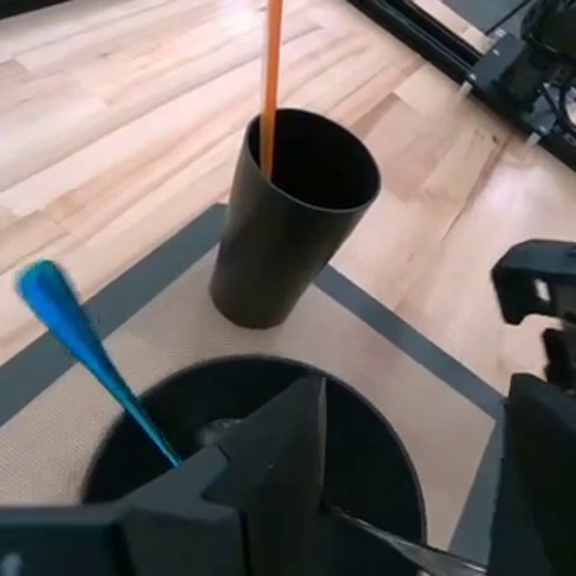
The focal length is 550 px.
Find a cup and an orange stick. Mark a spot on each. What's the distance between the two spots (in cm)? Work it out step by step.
Cup: at (297, 211), depth ~ 26.8 cm
Orange stick: at (272, 61), depth ~ 26.7 cm
Gap across the image ~ 7.5 cm
Depth gap = 26.8 - 26.7 = 0.1 cm
Straight-line distance = sqrt(gap across the image**2 + depth gap**2) = sqrt(7.5**2 + 0.1**2) = 7.5 cm
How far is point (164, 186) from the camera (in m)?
0.401
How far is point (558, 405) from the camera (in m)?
0.088
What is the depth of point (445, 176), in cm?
56.5
